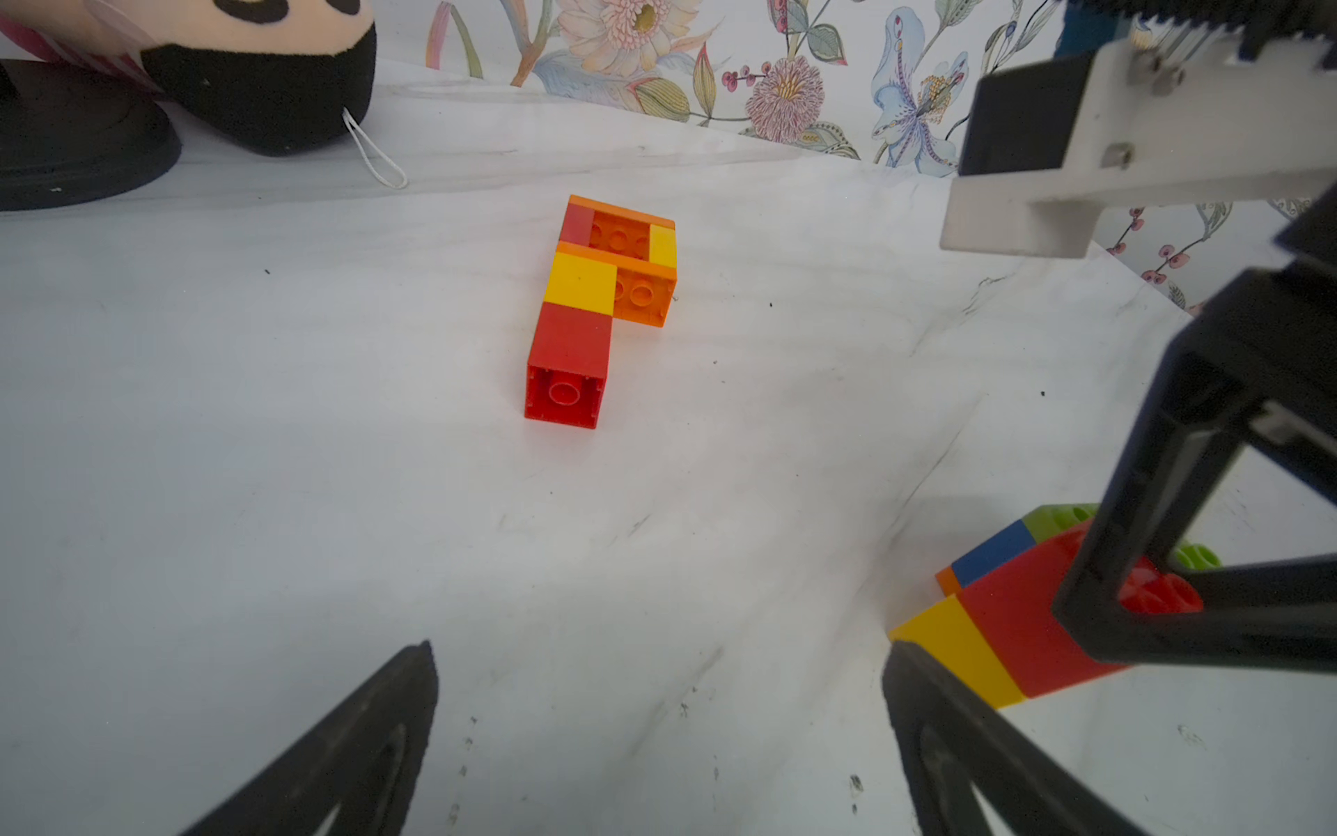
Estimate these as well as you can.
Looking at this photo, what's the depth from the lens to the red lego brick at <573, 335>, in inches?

roughly 7.8 inches

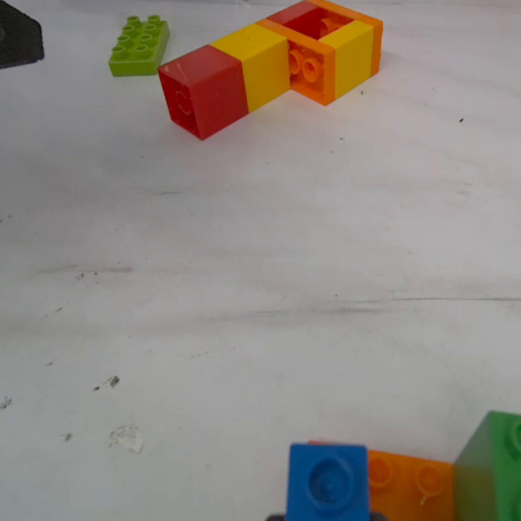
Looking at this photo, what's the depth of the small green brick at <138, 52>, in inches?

roughly 11.9 inches

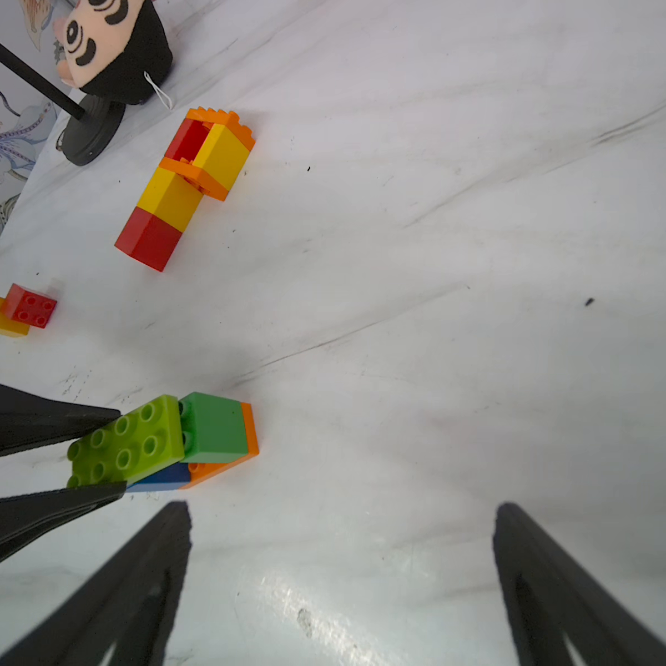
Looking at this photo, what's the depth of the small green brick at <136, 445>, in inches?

roughly 7.0 inches

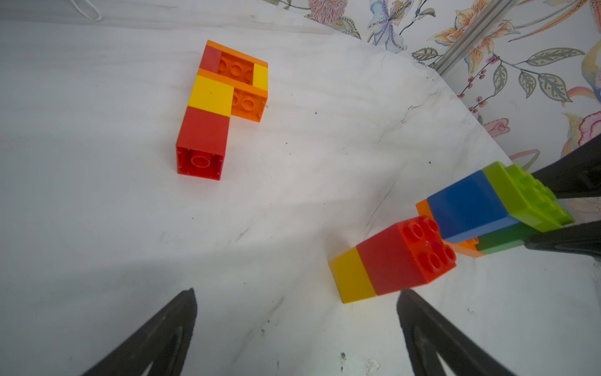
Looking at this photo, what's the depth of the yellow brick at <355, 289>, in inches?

roughly 5.9 inches

